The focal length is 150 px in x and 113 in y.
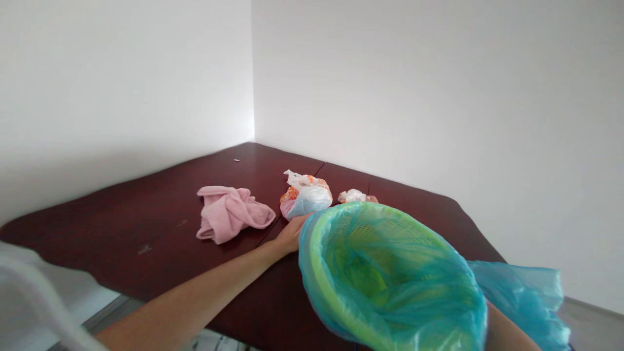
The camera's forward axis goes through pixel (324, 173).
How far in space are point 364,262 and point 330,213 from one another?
0.26 meters

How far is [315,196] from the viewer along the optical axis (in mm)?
476

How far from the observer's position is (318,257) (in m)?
0.21

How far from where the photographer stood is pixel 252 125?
3.091ft

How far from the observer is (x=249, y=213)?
1.313 ft

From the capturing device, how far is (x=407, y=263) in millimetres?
311

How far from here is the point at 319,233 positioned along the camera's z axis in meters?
0.25

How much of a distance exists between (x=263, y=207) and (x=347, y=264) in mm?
315

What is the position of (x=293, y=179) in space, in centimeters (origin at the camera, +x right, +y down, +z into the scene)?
(-11.7, 3.0, 57.4)

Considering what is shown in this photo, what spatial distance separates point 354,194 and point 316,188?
13.2cm

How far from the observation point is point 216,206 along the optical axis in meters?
0.40

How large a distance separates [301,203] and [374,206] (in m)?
0.22

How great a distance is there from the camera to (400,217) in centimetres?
34.0

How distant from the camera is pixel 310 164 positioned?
0.85 m

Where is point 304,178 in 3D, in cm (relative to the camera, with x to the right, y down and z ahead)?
(-8.0, 2.9, 59.8)

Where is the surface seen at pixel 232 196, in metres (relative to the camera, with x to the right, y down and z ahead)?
(-0.260, 0.089, 0.427)

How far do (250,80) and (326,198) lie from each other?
0.87m

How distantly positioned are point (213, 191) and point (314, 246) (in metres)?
0.42
